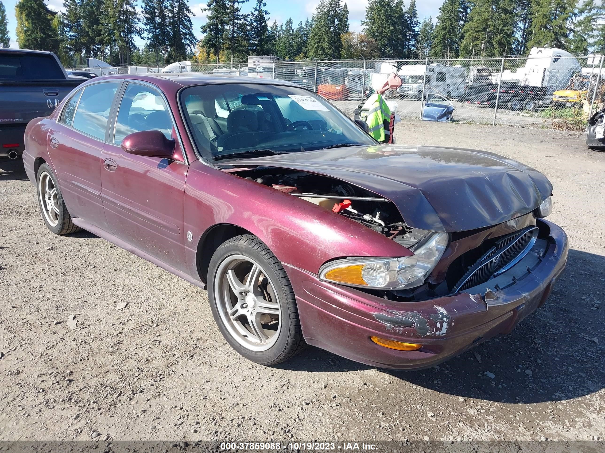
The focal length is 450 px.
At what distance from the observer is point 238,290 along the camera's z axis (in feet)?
9.27

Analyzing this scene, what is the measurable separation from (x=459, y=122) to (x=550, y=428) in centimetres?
1729

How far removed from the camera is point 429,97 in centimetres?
3072

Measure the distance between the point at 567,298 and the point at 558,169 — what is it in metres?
6.39

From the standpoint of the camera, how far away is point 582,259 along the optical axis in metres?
4.40

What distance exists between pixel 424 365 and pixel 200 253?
61.6 inches

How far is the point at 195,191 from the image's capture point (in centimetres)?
288

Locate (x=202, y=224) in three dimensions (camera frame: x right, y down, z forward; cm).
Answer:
(-63, -1, 286)

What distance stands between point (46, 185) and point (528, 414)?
484cm

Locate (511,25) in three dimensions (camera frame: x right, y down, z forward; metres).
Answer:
(31.41, -30.24, 68.19)

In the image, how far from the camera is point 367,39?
78375mm

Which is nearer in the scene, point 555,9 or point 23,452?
point 23,452

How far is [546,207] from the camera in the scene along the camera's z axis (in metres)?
3.18

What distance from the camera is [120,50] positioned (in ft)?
202

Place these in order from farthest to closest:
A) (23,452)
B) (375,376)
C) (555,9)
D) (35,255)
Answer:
(555,9) → (35,255) → (375,376) → (23,452)

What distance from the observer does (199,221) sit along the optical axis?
288 centimetres

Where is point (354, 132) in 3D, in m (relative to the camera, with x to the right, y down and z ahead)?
(0.47, -0.84, 4.04)

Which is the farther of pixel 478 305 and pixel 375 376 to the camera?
pixel 375 376

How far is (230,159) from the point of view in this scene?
10.1ft

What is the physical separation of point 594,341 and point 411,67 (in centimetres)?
3411

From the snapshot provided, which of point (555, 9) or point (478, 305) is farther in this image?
point (555, 9)

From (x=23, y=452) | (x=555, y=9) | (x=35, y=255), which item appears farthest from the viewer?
(x=555, y=9)

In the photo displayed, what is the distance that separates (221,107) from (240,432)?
90.0 inches
